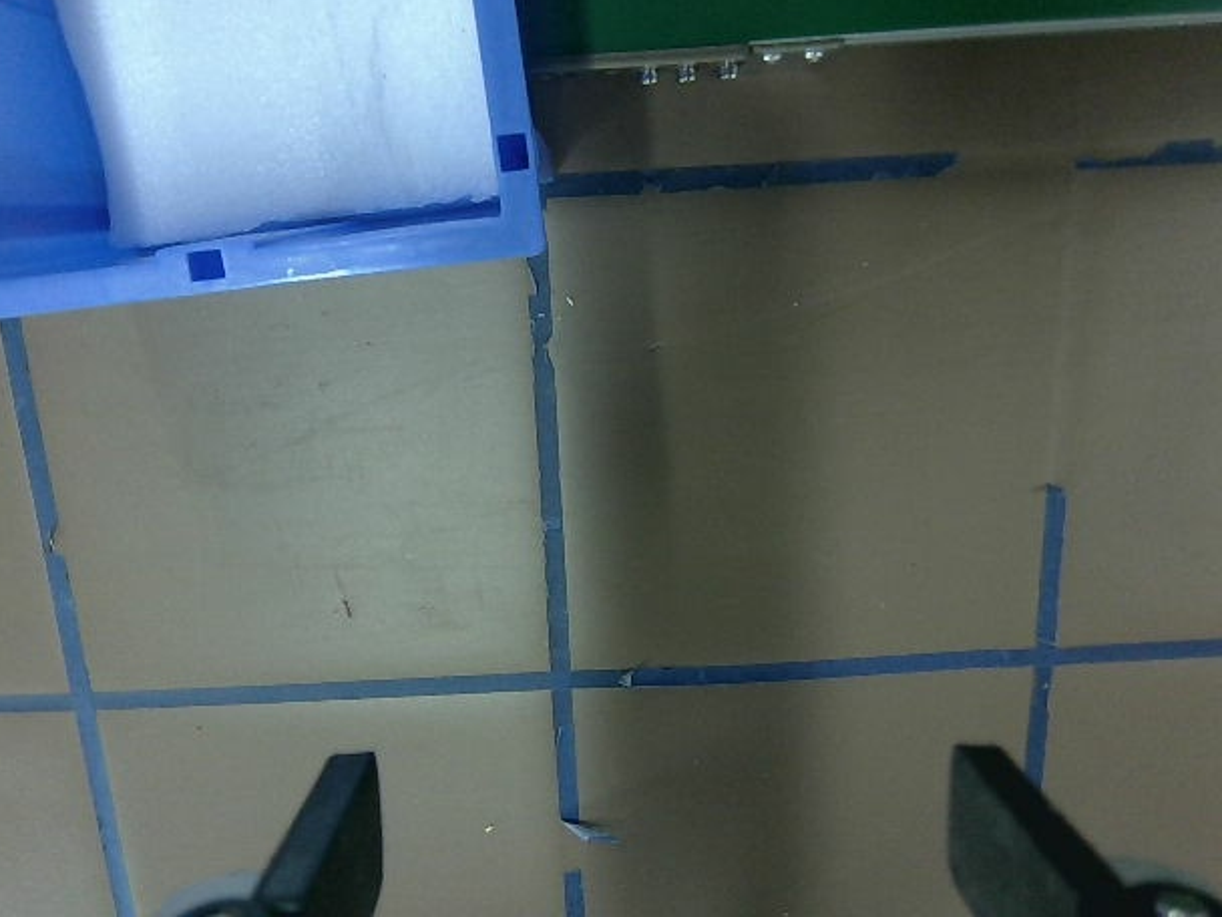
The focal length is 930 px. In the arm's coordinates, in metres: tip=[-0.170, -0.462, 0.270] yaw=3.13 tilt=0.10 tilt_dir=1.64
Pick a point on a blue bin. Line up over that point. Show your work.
Blue bin: pixel (23, 244)
Going straight down, the gripper lands at: (609, 436)
Offset right in the picture ~ -0.210 m
Offset up in the picture ~ 0.094 m
Picture right, in the arm's axes = (cos(yaw), sin(yaw)) = (cos(3.13), sin(3.13)) = (-1.000, 0.012)
Picture up, in the arm's axes = (-sin(yaw), cos(yaw)) = (-0.012, -1.000)
Move = offset right * picture right + offset up * picture up = -0.210 * (-1.000, 0.012) + 0.094 * (-0.012, -1.000) = (0.209, -0.097) m
New position = tip + move = (-0.170, -0.462) + (0.209, -0.097) = (0.039, -0.559) m
Length of the move = sqrt(0.209**2 + (-0.097)**2) = 0.230 m
Lined up before moving (within 0.02 m)? 0.230 >= 0.02, so no
